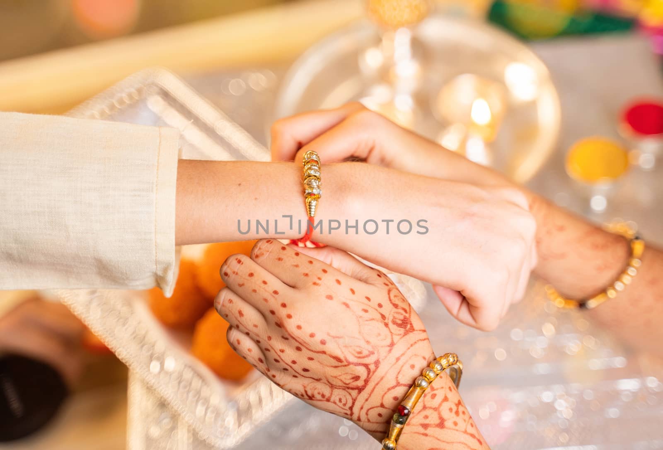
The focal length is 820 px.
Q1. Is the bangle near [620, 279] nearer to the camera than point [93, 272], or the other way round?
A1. Point [93, 272] sits closer.

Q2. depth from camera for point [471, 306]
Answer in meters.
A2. It's about 0.441 meters away.

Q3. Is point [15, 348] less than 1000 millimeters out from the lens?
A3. Yes

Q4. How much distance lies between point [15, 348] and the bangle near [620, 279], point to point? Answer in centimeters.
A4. Looks like 38.6 centimeters.

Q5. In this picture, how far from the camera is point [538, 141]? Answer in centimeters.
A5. The depth is 60.0 centimeters.

